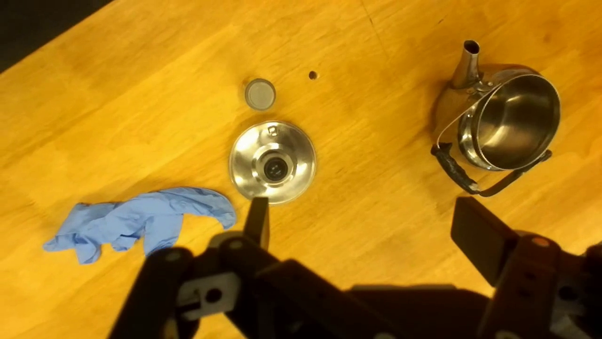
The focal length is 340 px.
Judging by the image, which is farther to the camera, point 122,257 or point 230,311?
point 122,257

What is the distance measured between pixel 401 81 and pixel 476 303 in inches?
13.11

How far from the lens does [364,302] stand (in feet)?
0.28

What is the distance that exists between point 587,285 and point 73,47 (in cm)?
39.2

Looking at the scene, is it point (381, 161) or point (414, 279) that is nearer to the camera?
point (381, 161)

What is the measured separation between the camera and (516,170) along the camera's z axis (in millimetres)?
362

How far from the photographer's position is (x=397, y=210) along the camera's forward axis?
436 millimetres

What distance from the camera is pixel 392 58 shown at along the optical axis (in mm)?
377

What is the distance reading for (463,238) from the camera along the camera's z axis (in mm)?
153

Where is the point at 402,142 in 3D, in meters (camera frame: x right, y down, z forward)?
(0.119, -0.034, 0.409)

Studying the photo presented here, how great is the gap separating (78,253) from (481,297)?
1.288ft

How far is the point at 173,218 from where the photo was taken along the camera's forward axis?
37.6 centimetres

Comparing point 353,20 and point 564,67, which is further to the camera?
point 564,67

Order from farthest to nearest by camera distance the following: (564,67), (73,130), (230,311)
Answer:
(564,67) > (73,130) > (230,311)

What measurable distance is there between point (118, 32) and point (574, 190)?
0.60m

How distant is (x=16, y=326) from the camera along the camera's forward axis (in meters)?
0.38

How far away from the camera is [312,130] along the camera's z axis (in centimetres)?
38.1

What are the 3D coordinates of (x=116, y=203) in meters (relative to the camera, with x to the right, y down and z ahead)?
(-0.193, 0.033, 0.359)

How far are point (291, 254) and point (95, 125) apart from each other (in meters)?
0.25

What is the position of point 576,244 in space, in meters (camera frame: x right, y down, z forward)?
(0.415, 0.110, 0.523)

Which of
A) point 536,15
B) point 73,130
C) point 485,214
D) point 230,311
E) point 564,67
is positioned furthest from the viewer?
point 564,67

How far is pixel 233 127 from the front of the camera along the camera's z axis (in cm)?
36.4

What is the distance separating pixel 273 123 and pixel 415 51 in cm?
17.7
